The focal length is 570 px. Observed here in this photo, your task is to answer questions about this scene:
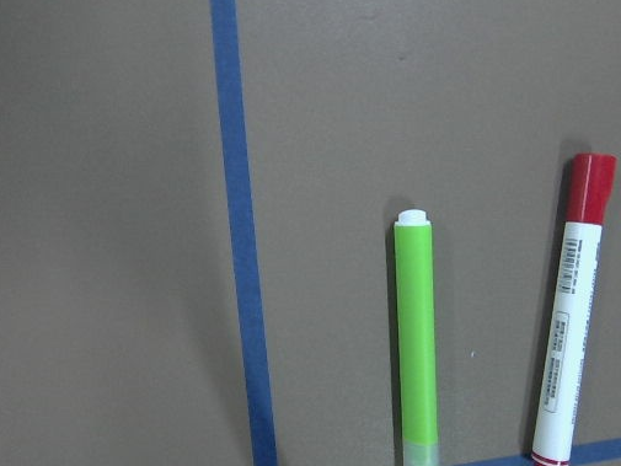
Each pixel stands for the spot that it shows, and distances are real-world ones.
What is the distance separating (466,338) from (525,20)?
14.4 cm

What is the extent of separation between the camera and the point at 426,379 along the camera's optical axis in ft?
0.794

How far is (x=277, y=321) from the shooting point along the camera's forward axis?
0.240 m

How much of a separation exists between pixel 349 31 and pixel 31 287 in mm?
165

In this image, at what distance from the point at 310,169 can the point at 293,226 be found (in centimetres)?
2.5

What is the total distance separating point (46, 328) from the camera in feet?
0.733

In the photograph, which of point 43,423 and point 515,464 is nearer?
point 43,423

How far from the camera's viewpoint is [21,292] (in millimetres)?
221

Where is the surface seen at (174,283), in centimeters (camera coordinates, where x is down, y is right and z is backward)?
(2.0, -5.5, -23.1)

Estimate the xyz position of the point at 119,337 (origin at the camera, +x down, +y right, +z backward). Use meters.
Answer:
(0.042, -0.076, -0.229)

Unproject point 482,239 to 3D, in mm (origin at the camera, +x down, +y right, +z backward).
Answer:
(3, 77, -255)

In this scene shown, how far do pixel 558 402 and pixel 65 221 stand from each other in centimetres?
22.1

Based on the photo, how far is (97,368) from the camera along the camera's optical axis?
22.8cm

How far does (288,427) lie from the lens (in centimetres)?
24.4

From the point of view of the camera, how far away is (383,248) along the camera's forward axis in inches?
9.72

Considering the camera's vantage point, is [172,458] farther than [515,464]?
No

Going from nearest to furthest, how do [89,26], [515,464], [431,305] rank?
1. [89,26]
2. [431,305]
3. [515,464]

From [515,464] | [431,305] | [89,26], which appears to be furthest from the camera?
[515,464]

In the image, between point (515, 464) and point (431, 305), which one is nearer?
point (431, 305)

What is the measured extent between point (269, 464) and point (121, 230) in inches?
4.56

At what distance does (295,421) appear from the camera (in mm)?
244

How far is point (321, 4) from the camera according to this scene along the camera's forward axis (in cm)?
23.5

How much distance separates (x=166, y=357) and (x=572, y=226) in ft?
0.600
